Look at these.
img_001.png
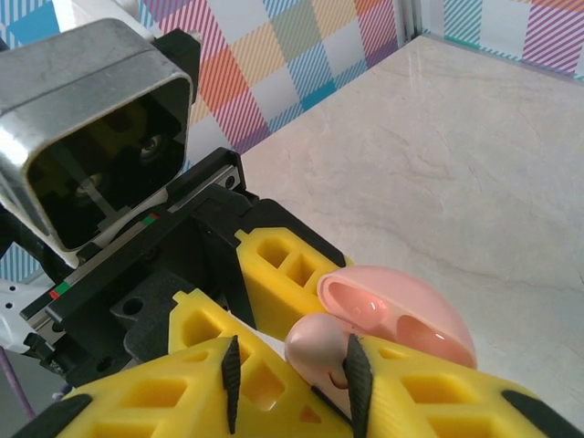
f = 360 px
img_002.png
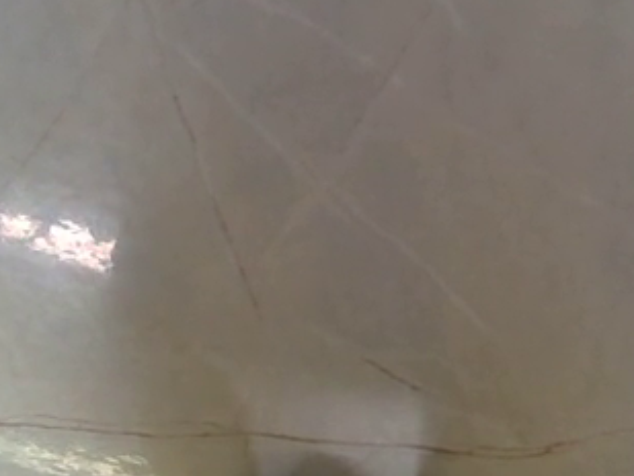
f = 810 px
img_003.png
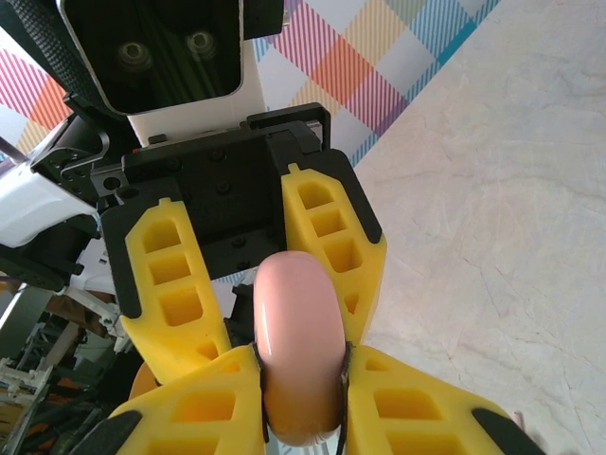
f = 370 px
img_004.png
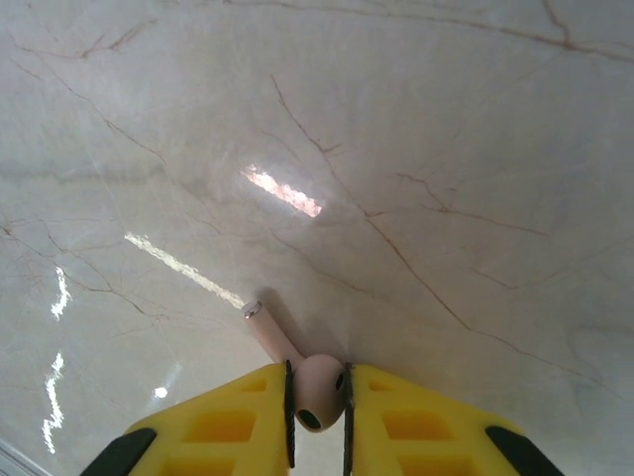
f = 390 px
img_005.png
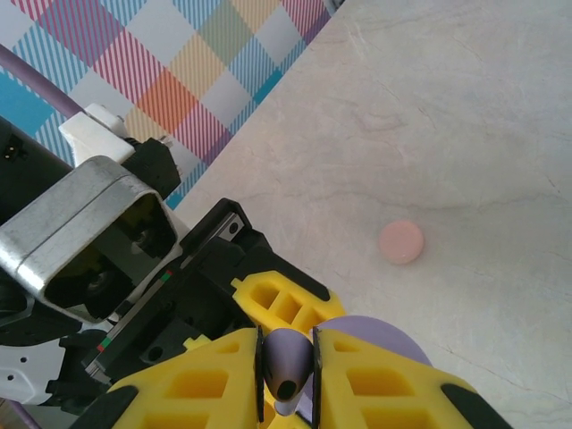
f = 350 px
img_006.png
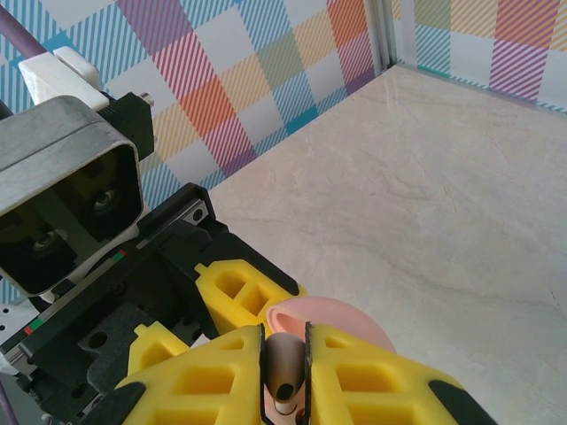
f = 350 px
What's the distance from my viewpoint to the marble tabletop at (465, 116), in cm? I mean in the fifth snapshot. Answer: I'd say 43.4 cm.
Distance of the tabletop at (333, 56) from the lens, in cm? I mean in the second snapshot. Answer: 6.6 cm.
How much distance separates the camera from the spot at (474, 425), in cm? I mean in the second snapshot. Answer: 8.3 cm.
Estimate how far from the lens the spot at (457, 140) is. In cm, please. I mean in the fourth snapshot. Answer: Close to 6.3 cm.
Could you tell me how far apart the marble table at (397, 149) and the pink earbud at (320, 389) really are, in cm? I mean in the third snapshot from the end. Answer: Around 5.4 cm.
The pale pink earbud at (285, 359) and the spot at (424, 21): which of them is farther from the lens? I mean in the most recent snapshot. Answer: The more distant is the spot at (424, 21).
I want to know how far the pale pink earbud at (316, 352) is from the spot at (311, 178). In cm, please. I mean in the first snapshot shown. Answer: Somewhere around 50.4 cm.
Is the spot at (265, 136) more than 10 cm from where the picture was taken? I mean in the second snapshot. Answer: nope
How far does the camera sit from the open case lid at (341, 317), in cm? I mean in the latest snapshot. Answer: Roughly 10.4 cm from the viewpoint.
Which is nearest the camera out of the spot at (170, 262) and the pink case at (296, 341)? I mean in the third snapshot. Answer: Pretty sure it's the pink case at (296, 341).
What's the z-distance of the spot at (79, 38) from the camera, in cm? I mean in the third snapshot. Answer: About 9.0 cm from the camera.
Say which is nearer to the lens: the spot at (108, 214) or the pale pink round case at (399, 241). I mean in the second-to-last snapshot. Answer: The spot at (108, 214) is in front.
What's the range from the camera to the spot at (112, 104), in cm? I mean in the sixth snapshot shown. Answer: About 10.3 cm.
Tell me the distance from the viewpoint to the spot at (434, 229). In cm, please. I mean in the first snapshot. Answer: It's roughly 45.7 cm from the lens.
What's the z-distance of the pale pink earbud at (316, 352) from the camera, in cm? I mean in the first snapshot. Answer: Approximately 9.8 cm.
